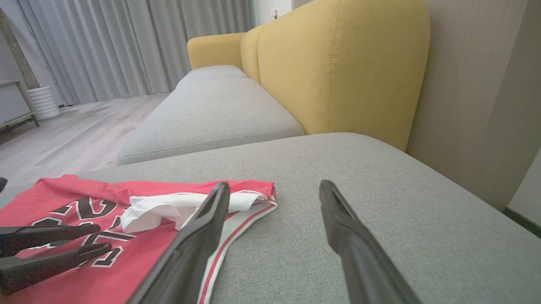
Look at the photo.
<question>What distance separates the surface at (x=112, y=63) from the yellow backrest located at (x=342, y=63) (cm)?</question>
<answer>374.1 centimetres</answer>
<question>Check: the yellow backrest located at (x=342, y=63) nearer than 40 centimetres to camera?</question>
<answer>No</answer>
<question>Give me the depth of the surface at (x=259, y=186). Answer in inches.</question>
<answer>11.2 inches</answer>
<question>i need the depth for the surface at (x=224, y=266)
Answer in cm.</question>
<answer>20.7 centimetres</answer>
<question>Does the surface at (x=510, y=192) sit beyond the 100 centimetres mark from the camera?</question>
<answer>No</answer>
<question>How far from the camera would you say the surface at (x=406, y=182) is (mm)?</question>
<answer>321 millimetres</answer>
